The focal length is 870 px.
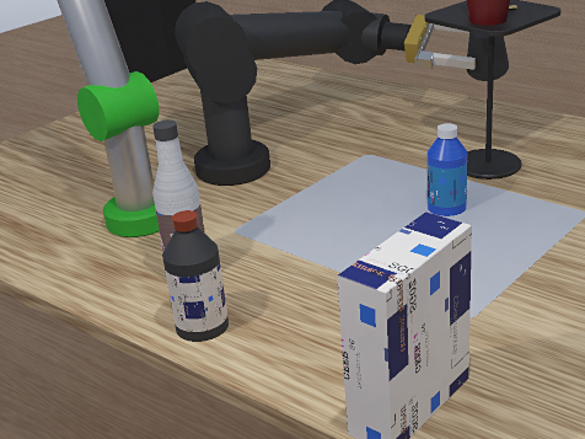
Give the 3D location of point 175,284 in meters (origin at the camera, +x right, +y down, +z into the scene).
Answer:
(-0.142, 0.079, 1.062)

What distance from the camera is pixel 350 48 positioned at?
163.7 centimetres

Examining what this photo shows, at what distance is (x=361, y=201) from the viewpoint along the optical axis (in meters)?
1.401

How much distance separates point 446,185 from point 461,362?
0.413m

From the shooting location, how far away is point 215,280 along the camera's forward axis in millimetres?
1070

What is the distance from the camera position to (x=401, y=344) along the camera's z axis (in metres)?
0.837

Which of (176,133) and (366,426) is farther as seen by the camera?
(176,133)

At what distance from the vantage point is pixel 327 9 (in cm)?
168.2

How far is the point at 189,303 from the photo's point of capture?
1.068 m

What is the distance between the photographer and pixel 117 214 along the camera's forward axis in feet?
4.434

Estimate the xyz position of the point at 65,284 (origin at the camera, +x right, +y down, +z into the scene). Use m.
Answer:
(-0.319, 0.092, 1.247)

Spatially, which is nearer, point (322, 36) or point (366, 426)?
point (366, 426)

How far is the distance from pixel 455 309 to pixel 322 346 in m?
0.214

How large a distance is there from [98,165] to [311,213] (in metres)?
0.460

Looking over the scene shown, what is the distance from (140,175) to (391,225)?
0.388m

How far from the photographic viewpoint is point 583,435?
88.2 cm
